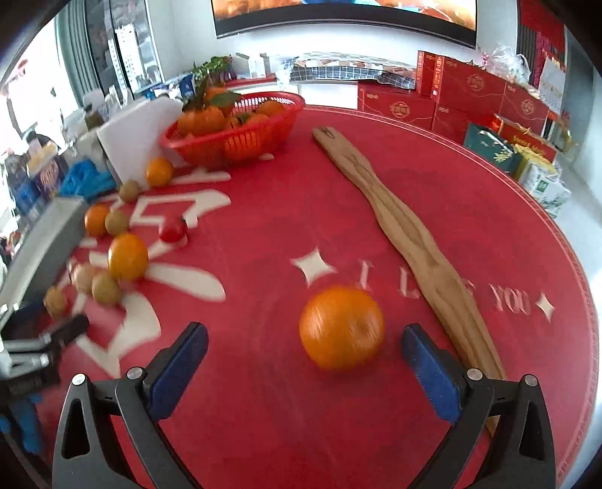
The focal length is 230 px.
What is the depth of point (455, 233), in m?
0.15
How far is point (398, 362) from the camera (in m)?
0.10
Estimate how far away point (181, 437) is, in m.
0.08
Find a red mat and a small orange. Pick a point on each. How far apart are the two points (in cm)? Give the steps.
Red mat: at (263, 414), depth ≈ 9.2 cm
Small orange: at (341, 326), depth ≈ 8.7 cm
Difference across the image ≈ 5.9 cm
Depth difference = 9.2 - 8.7 = 0.5 cm
Total distance = √(difference across the image² + depth difference²) = √(5.9² + 0.5²) = 5.9 cm
